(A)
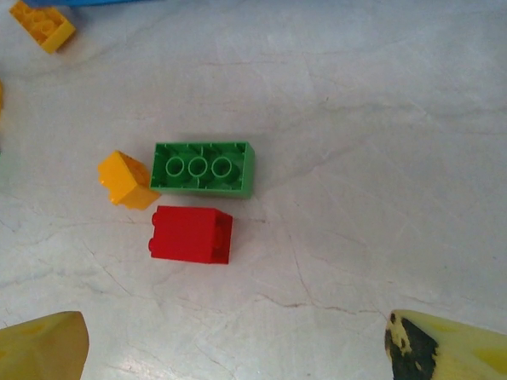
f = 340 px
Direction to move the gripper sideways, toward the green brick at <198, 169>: left.
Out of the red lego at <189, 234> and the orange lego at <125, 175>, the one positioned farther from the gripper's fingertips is the orange lego.
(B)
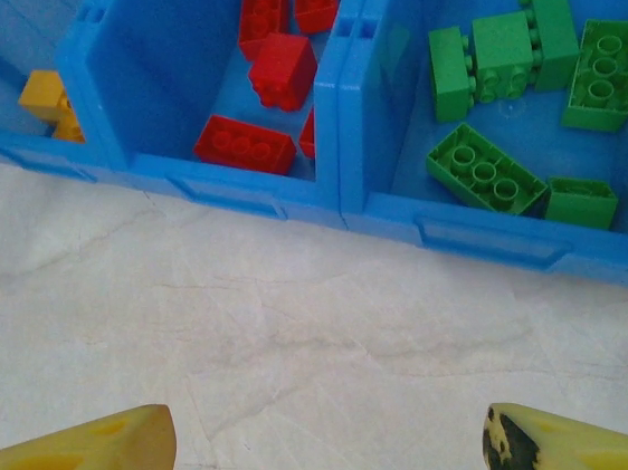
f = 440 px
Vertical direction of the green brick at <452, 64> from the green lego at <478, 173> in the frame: up
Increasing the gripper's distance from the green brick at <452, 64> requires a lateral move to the left.
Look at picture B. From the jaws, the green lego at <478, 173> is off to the right as seen in the photo.
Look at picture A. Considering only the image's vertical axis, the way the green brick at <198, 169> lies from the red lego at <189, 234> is up.
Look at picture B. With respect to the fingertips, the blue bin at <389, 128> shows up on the right side of the frame.
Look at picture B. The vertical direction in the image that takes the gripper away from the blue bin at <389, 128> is down.
